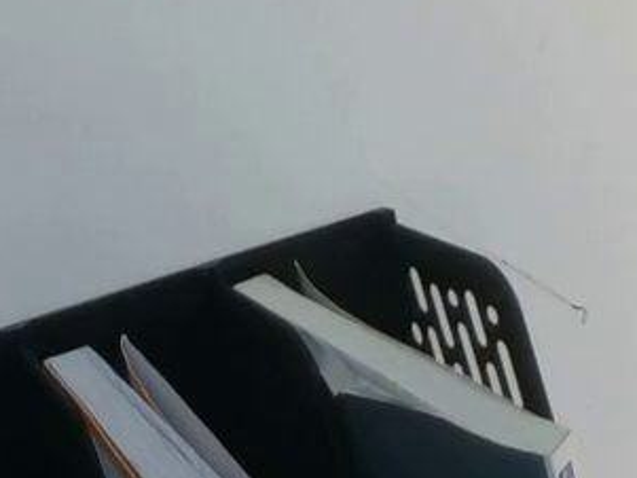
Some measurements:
### Compute the depth of the surface at (629, 309) in camera coordinates. I need it in cm. No need to be exact. Return JSON.
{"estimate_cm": 63}

### Report the depth value at the surface at (483, 314). I need it in cm. No need to be exact. Return JSON.
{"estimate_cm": 51}

### Which is the more distant of the surface at (28, 155) and the surface at (534, 320)? Return JSON.
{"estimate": "surface at (534, 320)"}

### How distant is the surface at (483, 314) from the surface at (28, 155), in cm? No need to be exact. Return JSON.
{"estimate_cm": 19}

### depth from camera for the surface at (504, 22)
I need it in cm. No need to be exact. Return JSON.
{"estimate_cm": 56}

### Using depth, how far is the surface at (415, 134) from the surface at (504, 22), in cm? No need to be exact. Return JSON.
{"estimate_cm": 6}

### Report the depth value at the surface at (415, 134). I need it in cm. No need to be exact. Return JSON.
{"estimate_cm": 55}

